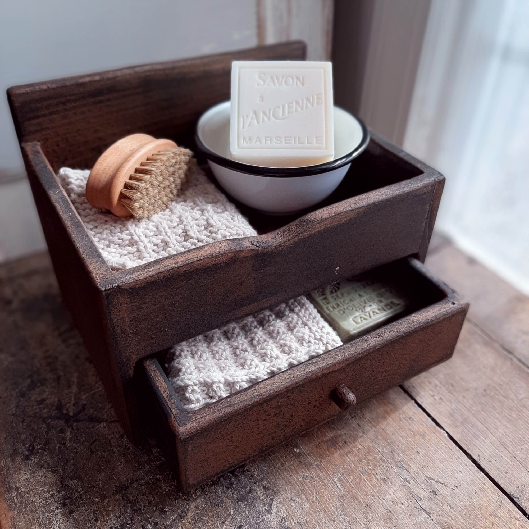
Now determine: the white enamel bowl or the point at <95, 275>, which is farther from the camera?
Answer: white enamel bowl
Now determine: the point at <144, 106> or the point at <401, 348>, which is farther from the camera?
Answer: point at <144, 106>
Now determine: the point at <510, 108> or the wooden scrub brush, which is farther from the camera?
Answer: point at <510, 108>
